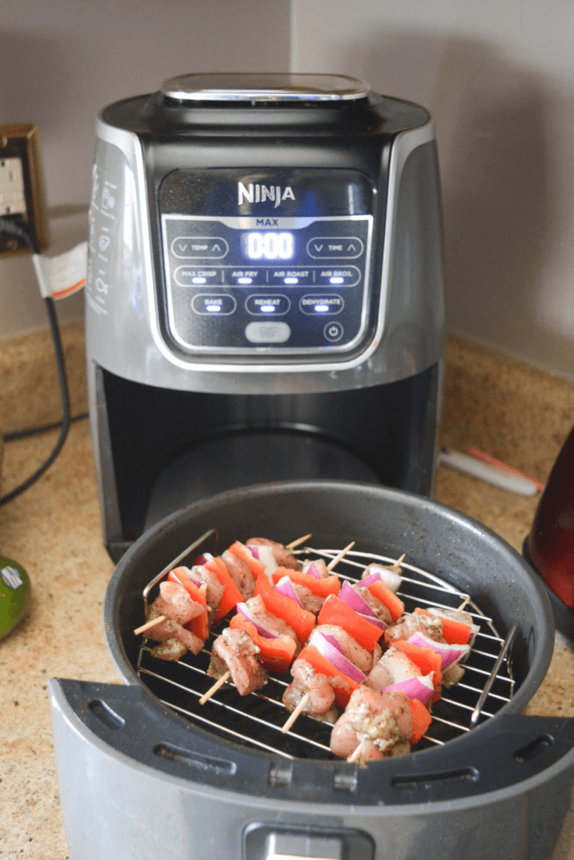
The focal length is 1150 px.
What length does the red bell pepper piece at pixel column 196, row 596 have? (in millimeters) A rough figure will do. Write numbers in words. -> Forty-five millimetres
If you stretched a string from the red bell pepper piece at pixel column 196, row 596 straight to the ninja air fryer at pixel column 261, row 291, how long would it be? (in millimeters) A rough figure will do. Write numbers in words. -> One hundred ninety-nine millimetres
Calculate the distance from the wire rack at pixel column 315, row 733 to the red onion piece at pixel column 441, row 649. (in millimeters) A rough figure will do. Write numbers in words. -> Ninety millimetres
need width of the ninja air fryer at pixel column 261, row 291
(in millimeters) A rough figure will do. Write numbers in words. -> Two hundred seventy-four millimetres
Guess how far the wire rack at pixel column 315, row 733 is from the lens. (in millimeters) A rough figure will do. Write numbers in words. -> Six hundred seventy-nine millimetres
